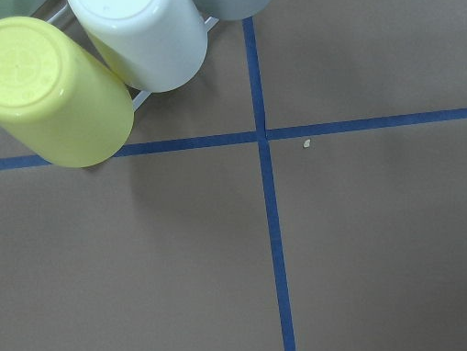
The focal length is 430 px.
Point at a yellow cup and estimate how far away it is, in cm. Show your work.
Location: (66, 107)
Edges: (17, 137), (86, 51)
Span in the image = sqrt((86 - 17)**2 + (137 - 51)**2) = 110 px
Real span ~ 6.1 cm
Distance = focal length * real span / span in the image = 430 * 6.1 / 110 = 23.8 cm
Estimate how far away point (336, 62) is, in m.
0.396
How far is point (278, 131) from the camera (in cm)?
38.5
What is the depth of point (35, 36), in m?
0.219
